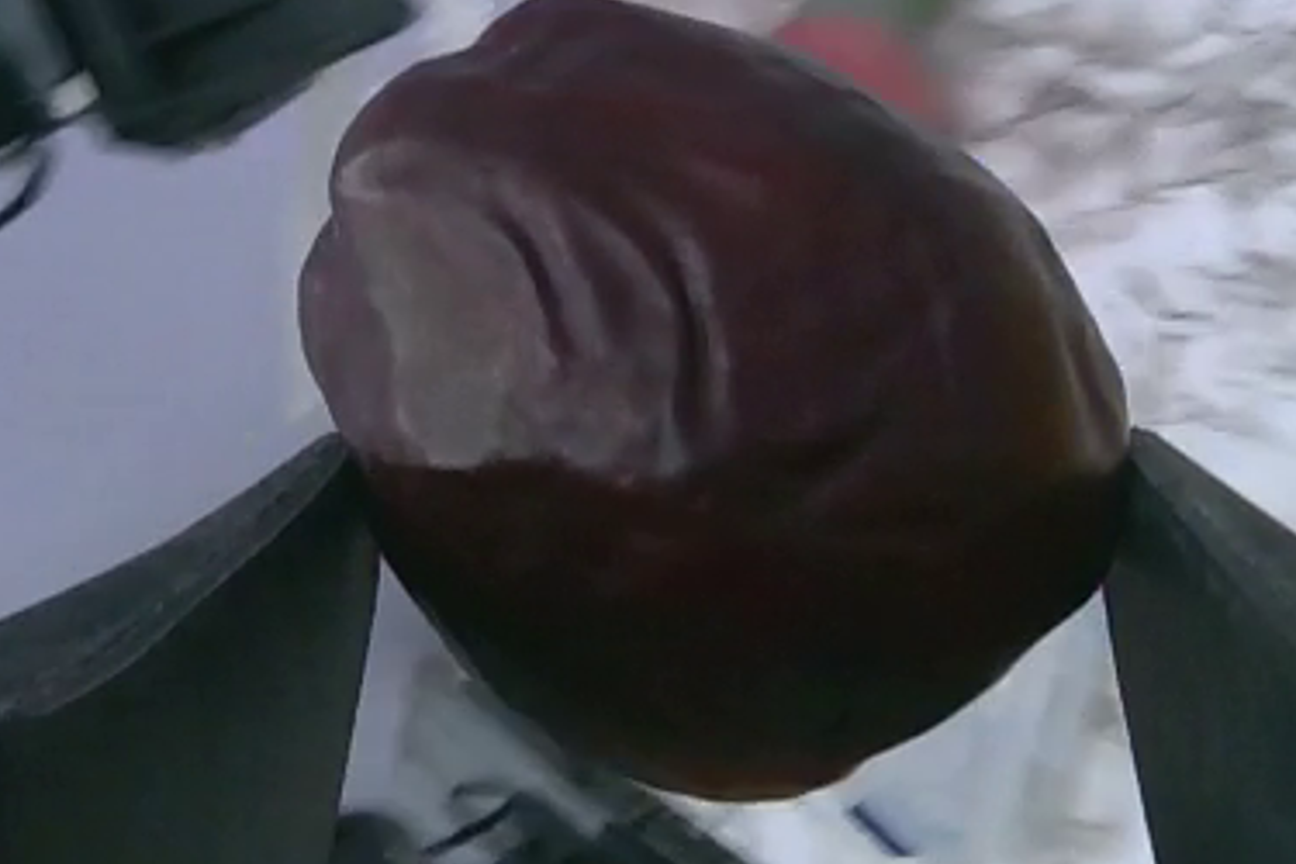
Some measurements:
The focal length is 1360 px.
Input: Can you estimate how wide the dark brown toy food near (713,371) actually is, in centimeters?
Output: I'd put it at 6.6 cm.
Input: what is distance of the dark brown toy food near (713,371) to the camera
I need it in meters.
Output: The dark brown toy food near (713,371) sits about 0.112 m away.
